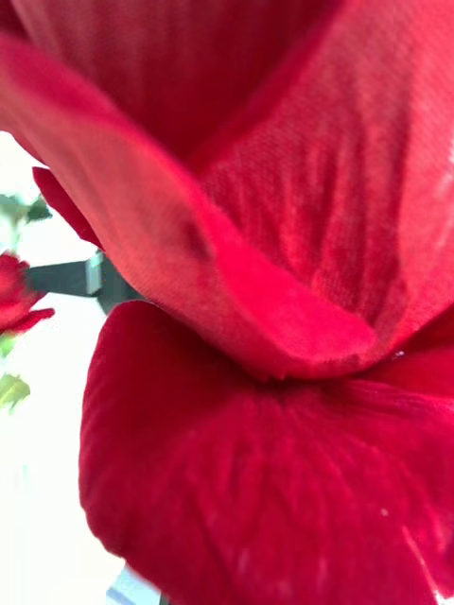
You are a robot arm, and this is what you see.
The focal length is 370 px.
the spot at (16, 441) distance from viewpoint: 35.5 centimetres
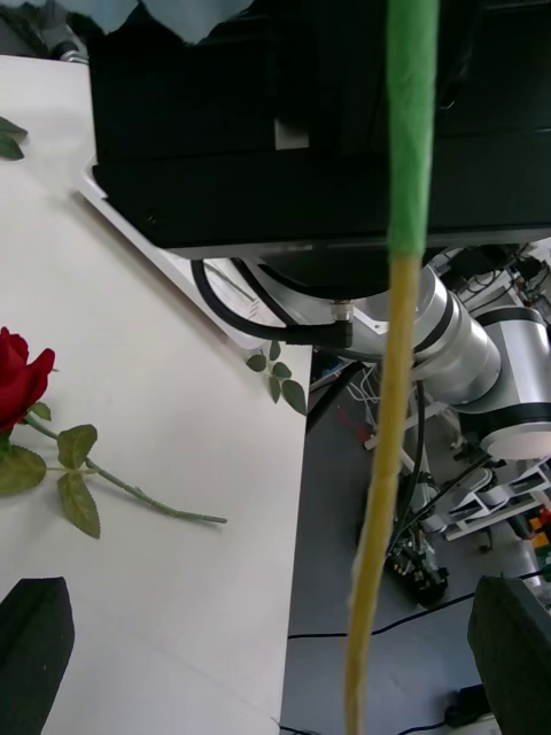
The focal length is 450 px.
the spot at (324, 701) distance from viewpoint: 150.3 centimetres
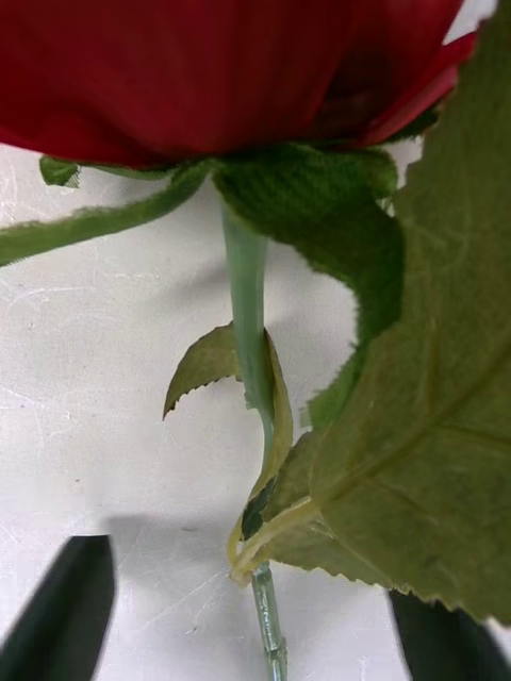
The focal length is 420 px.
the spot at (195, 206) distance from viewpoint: 8.6 centimetres
